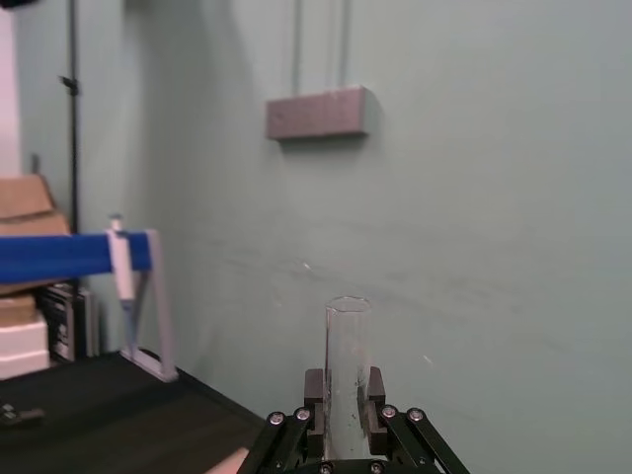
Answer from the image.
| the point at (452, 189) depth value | 0.69 m |
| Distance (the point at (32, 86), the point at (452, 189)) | 2.32 m |
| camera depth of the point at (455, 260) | 0.70 m |
